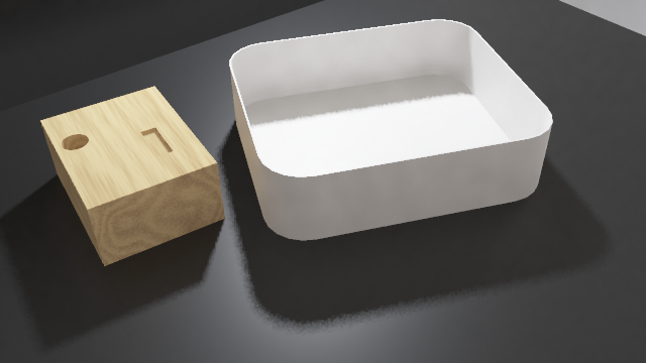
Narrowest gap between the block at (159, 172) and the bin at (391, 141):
1.6 inches
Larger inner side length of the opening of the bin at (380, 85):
12.5 inches
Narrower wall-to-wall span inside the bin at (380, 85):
10.8 inches
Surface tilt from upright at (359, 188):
0°
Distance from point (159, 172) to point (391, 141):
11.7 inches
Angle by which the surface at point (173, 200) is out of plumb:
0°
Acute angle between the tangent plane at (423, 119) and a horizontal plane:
0°
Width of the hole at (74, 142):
1.1 inches
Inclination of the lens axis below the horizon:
39°
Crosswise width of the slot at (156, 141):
0.7 inches
